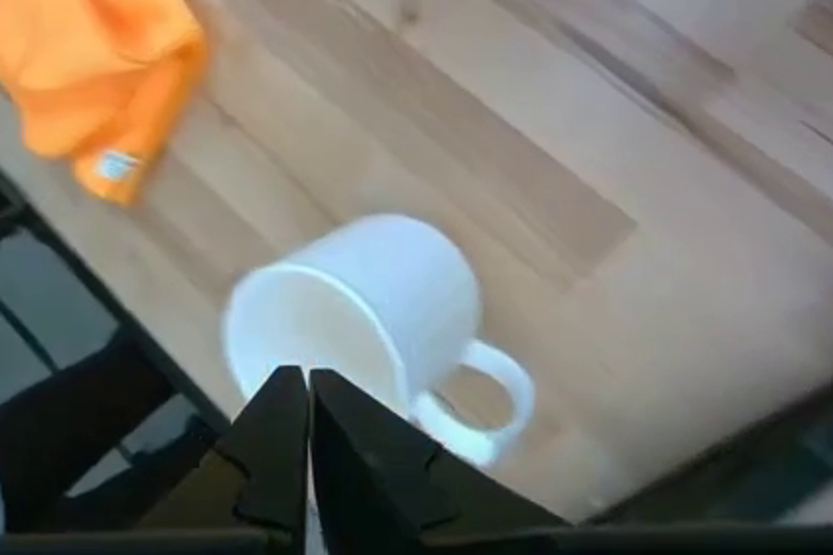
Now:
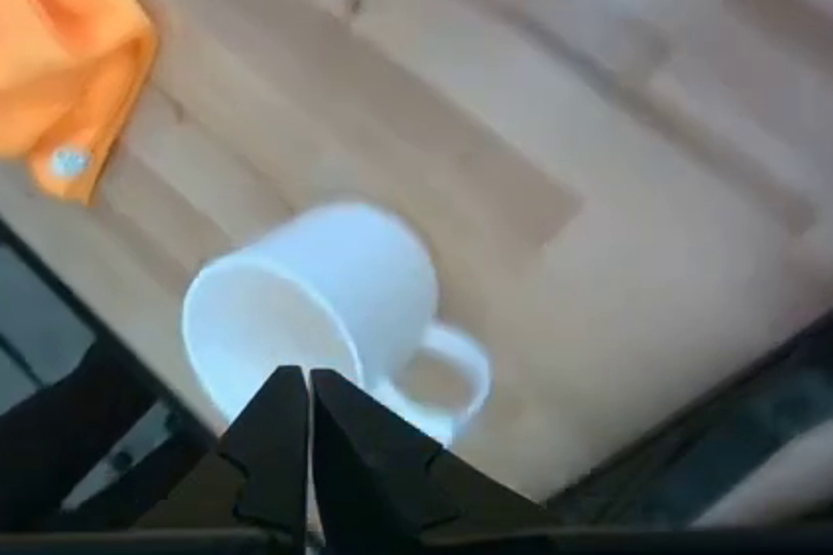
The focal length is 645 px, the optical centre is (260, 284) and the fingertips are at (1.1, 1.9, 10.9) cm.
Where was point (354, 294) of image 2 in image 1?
[399, 307]
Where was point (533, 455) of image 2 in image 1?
[570, 476]
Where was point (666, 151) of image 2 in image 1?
[724, 175]
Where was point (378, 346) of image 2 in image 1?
[421, 361]
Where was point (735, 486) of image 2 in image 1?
[785, 512]
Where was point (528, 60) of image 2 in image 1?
[584, 80]
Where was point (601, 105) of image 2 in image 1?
[657, 127]
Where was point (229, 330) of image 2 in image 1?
[272, 338]
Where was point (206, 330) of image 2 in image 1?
[249, 336]
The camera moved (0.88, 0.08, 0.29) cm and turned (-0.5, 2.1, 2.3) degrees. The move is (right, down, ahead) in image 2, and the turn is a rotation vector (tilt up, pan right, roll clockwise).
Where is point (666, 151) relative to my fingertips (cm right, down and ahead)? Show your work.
In image 1: (724, 175)
Lens distortion: small, but the shift is too small to rely on once the turn is undone
Depth ≈ 22.6 cm
Right of the camera ≈ 14.4 cm
Down from the camera ≈ -4.7 cm
Offset = (right, down, depth) - fingertips = (14.4, -4.7, 22.6) - (1.1, 1.9, 10.9) = (13.3, -6.6, 11.7) cm
Would closing now pinch that exact spot? no
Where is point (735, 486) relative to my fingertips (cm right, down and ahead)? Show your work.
In image 1: (785, 512)
Lens distortion: small
With the camera's turn undone = (785, 512) rotated by (0.5, -2.1, -2.3) degrees = (754, 479)
Disparity in x = 754 - 735 = 19 px
Pixels from centre = 754 - 260 = 494 px
Depth = (focal length * move right - pixels from centre * move ahead) / disparity = (645 * 0.88 - 494 * 0.29) / 19 = (567.6 - 143.26) / 19 = 424.34 / 19 = 22.3 cm
Right of the camera ≈ 16.6 cm
Down from the camera ≈ 7.1 cm
Offset = (right, down, depth) - fingertips = (16.6, 7.1, 22.3) - (1.1, 1.9, 10.9) = (15.5, 5.2, 11.4) cm
Would closing now pinch that exact spot? no
